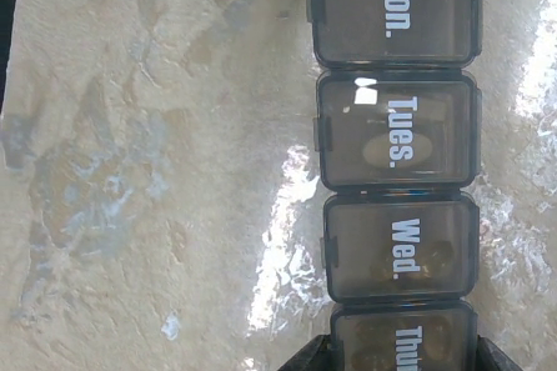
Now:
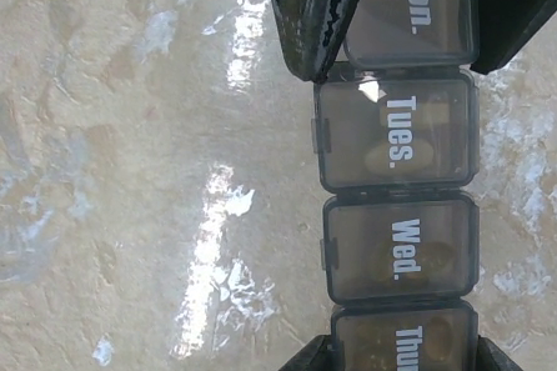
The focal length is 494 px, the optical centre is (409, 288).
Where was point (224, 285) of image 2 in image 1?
[285, 270]
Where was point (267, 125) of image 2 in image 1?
hidden
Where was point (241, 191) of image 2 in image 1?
[306, 177]
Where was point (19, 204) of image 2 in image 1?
[104, 182]
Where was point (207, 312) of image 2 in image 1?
[268, 296]
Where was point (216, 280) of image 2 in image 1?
[278, 264]
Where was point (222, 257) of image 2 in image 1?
[285, 242]
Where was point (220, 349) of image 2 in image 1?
[278, 332]
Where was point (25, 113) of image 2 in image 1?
[113, 96]
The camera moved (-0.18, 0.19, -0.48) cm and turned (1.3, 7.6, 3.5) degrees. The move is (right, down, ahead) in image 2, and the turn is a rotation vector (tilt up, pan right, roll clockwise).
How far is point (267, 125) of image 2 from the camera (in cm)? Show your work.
In image 1: hidden, so can't triangulate
Estimated depth ~ 16.5 cm
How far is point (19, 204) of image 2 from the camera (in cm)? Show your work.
In image 1: (104, 182)
Lens distortion: too large to triangulate
Estimated depth ~ 15.9 cm
